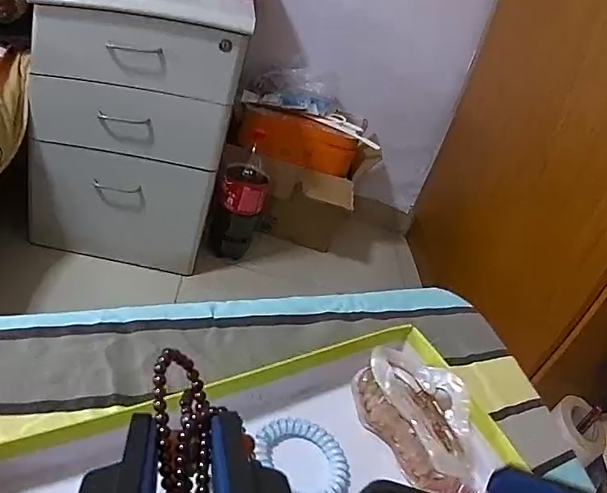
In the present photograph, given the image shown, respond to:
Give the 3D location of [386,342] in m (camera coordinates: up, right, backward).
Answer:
(-0.059, 0.054, -0.307)

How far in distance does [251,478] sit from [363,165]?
1.171 metres

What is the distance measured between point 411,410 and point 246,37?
0.714 meters

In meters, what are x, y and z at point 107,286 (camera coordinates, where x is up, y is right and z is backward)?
(-0.081, -0.409, -0.974)

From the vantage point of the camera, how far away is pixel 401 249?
1508mm

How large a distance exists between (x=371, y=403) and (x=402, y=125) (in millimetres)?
1236

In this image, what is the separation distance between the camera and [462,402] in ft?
0.865

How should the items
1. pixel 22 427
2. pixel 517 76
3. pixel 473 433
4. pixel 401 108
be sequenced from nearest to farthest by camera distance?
pixel 22 427
pixel 473 433
pixel 517 76
pixel 401 108

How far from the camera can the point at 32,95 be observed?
31.25 inches

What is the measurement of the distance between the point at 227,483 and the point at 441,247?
1255mm

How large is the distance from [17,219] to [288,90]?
29.37 inches

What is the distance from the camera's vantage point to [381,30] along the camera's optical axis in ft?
4.070

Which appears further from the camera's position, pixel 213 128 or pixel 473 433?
pixel 213 128

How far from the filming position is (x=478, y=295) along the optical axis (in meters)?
1.037

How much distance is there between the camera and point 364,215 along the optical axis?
5.061 feet

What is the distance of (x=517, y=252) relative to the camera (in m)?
0.926

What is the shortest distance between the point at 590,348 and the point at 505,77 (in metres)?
0.651

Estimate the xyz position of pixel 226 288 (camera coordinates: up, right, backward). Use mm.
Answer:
(-94, -173, -1094)

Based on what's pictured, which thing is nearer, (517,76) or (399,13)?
(517,76)

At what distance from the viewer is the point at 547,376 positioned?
78.1cm

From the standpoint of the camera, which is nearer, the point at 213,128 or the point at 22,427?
the point at 22,427

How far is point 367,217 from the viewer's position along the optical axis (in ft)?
5.076

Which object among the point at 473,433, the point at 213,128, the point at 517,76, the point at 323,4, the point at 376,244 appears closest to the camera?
the point at 473,433
